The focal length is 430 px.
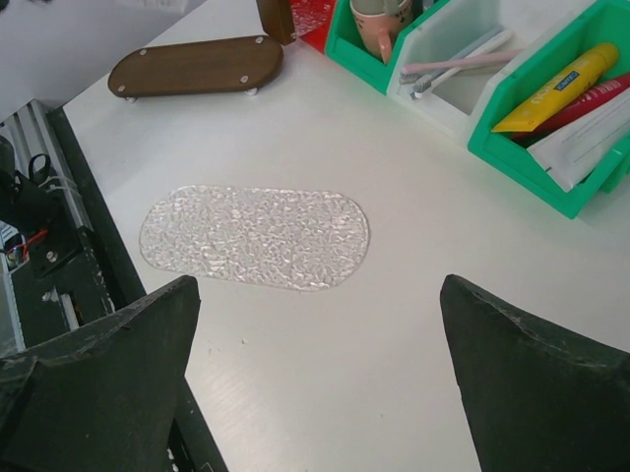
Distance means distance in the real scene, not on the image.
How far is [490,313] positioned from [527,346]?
2.0 cm

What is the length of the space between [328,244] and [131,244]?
263mm

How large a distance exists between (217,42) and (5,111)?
439mm

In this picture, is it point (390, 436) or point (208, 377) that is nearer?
point (390, 436)

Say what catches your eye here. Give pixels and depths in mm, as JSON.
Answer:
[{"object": "wooden tray", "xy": [196, 67], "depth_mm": 627}, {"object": "green bin", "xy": [534, 177], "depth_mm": 371}, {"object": "toothpaste tubes", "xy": [588, 97], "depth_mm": 390}, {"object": "toothbrushes", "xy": [453, 67], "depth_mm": 445}]

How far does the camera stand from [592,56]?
0.40 meters

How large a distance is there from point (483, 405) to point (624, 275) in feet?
1.05

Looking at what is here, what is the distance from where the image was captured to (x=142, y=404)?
0.335 feet

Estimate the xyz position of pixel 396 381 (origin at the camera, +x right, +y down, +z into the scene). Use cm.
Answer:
(7.1, 12.6, 36.6)

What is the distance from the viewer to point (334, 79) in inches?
22.12

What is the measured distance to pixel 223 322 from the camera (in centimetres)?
44.7

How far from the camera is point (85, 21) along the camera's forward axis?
0.74 meters

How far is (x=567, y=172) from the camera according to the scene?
13.69 inches

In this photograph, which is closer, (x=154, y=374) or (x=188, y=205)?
(x=154, y=374)

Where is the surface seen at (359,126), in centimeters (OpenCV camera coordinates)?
(5.4, -13.2, 51.1)

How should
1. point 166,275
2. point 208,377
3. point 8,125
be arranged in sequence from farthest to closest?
point 8,125 → point 166,275 → point 208,377

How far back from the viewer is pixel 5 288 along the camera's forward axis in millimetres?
572

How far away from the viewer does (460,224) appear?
413mm
